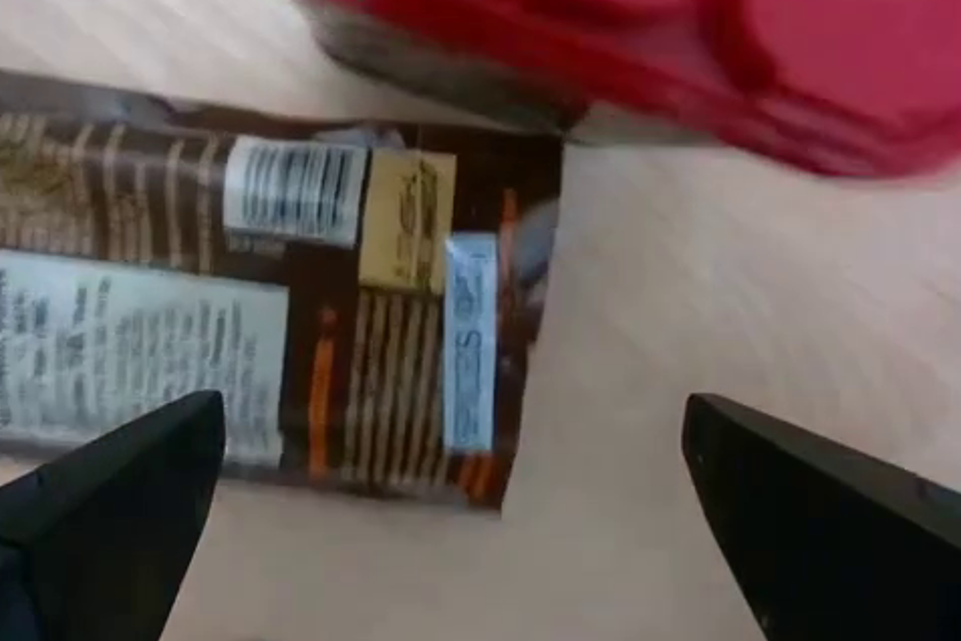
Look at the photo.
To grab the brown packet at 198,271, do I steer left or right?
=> left
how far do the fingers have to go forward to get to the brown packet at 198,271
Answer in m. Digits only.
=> 0.024
